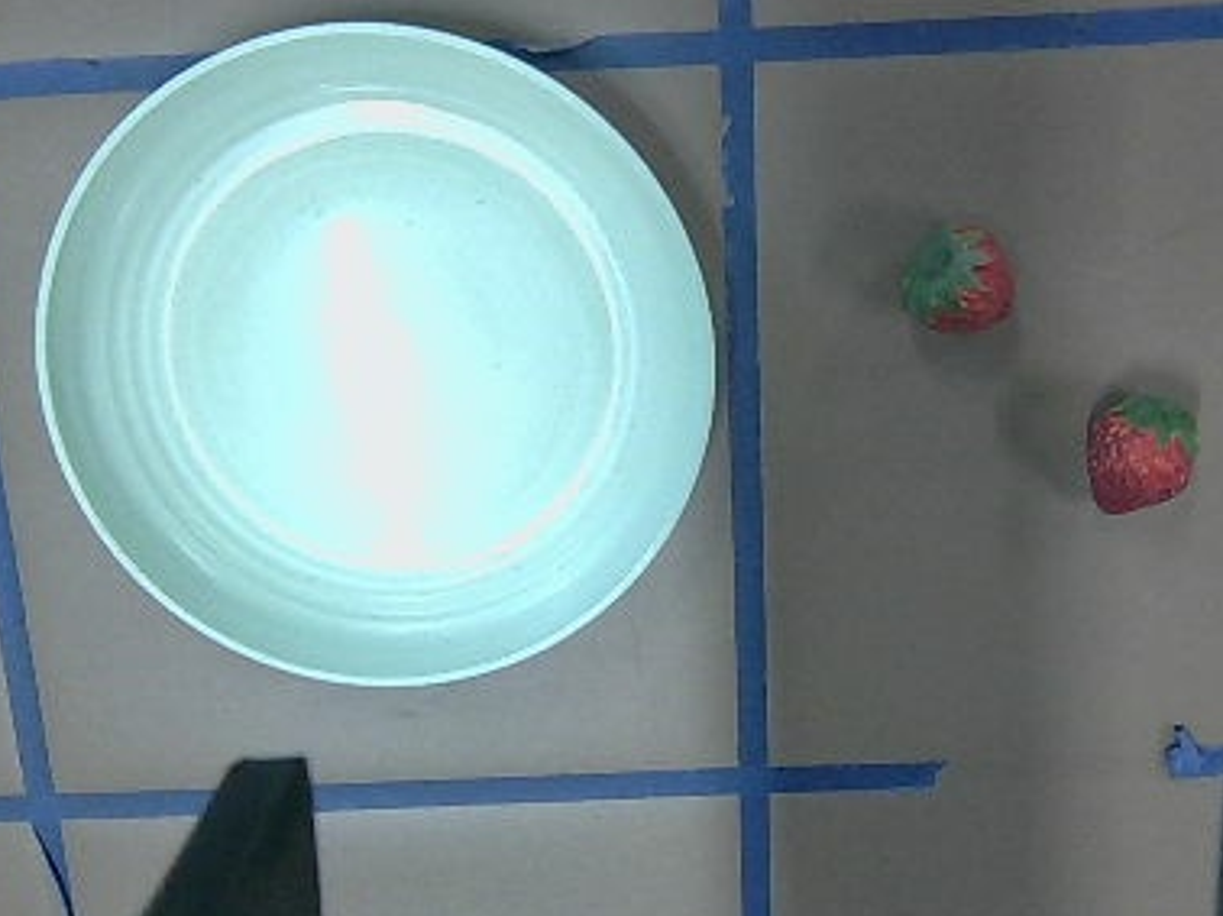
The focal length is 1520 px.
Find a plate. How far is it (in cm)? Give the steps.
Pixel: (376, 354)
Edge pixels: (37, 354), (713, 354)
Span in the image = 713 − 37 = 676 px
True span ≈ 19.7 cm
Distance from the camera = focal length × true span / span in the image = 1520 × 19.7 / 676 = 44.3 cm
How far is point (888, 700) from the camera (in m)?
0.498
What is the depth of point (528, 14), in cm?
43.7
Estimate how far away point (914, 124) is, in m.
0.445
